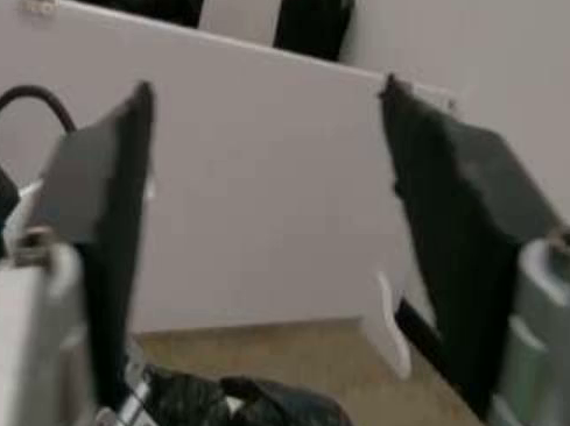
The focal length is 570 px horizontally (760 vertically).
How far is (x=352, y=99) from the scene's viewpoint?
1060 millimetres

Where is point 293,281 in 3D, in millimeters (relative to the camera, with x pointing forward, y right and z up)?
(1129, 14, -98)

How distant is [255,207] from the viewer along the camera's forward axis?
3.327 ft

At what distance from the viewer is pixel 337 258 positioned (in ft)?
3.872

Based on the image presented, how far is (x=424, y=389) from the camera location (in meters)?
1.218

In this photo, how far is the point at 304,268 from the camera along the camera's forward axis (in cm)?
113.6

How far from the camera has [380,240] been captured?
123.9cm

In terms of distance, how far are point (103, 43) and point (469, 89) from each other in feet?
2.642

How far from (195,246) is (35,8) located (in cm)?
40.6

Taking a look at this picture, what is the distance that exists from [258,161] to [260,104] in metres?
0.079

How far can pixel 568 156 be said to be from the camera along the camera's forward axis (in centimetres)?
107.1

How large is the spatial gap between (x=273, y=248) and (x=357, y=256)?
223mm

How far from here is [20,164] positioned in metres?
0.733

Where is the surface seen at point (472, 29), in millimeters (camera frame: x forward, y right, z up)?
(1234, 402, 298)

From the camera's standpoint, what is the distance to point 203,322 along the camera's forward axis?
1.034 meters

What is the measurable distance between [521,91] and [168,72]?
2.326 feet

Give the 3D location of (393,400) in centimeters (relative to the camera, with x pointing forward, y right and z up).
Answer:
(115.2, 20.6, -27.0)
